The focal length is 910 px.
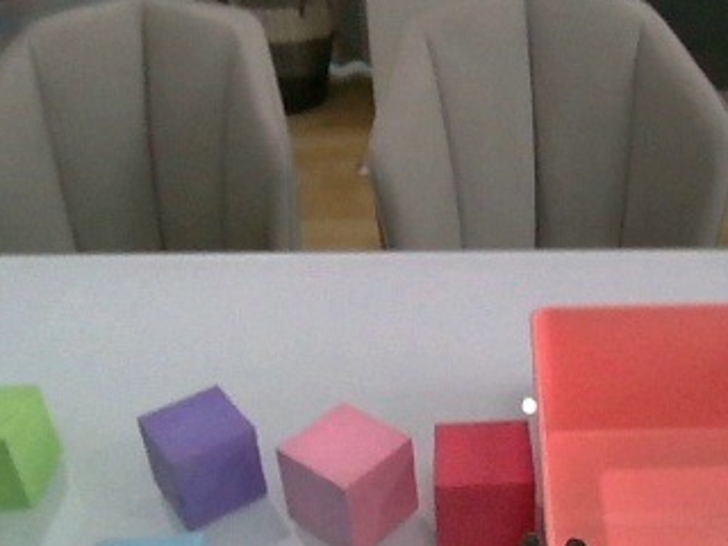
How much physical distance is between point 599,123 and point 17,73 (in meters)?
0.784

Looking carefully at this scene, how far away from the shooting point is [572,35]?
1.241m

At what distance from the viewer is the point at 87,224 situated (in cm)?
136.7

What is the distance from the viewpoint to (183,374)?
0.773 metres

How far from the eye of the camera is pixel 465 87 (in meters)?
1.233

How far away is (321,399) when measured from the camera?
0.723m

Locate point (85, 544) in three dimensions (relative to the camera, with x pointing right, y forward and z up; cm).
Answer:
(-18.1, 60.2, -17.8)

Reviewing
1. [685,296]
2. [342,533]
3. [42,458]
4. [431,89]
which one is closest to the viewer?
[342,533]

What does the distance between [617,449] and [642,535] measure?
0.086 metres

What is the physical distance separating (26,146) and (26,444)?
763 mm

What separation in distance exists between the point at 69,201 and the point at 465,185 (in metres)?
0.562

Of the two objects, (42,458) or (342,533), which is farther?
(42,458)

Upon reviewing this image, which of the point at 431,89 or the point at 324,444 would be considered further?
the point at 431,89

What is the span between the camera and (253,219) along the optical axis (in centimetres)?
125.4

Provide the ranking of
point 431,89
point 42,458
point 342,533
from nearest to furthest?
1. point 342,533
2. point 42,458
3. point 431,89

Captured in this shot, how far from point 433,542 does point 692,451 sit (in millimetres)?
197

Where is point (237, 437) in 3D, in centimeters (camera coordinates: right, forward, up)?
(-8.0, 58.8, -10.6)

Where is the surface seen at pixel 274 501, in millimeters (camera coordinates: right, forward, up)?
(-61, 620, -157)

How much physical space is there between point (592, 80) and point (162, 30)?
587 millimetres

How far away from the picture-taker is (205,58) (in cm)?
127.3

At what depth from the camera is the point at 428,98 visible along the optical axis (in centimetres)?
120.5

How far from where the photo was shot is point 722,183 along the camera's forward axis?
3.820 feet

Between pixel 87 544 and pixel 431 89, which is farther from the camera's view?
pixel 431 89
